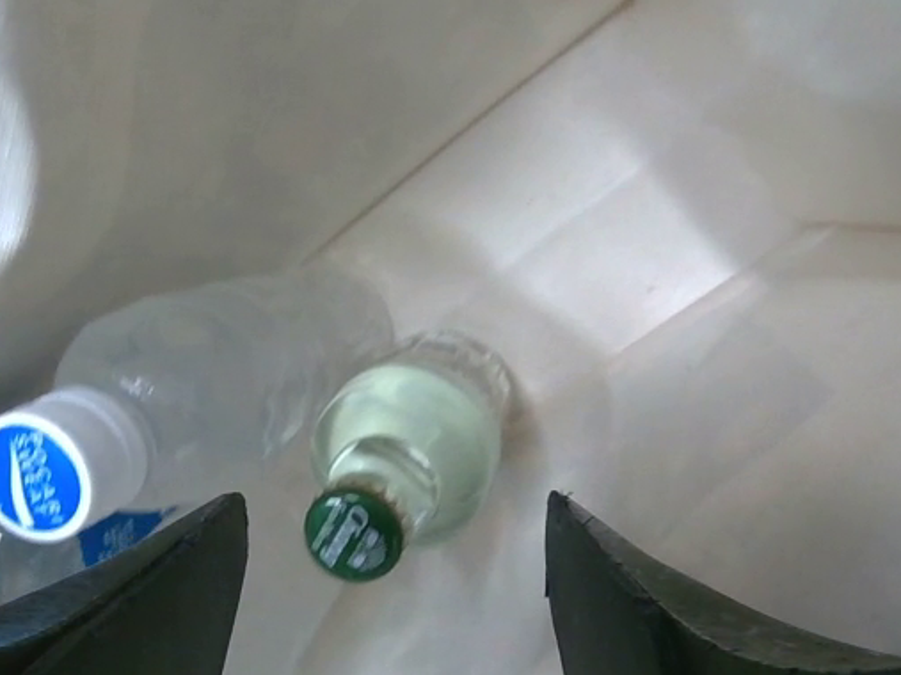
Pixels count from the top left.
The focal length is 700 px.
Prompt: If you traced a finger across the picture starting from its left side, would it hit the green cap @ (354,533) after the blue-and-white cap @ (61,460)?
Response: yes

Prompt: If you cut the picture in two and binned the half with the blue-and-white cap @ (61,460), which half, right or left, did you bin?
Response: left

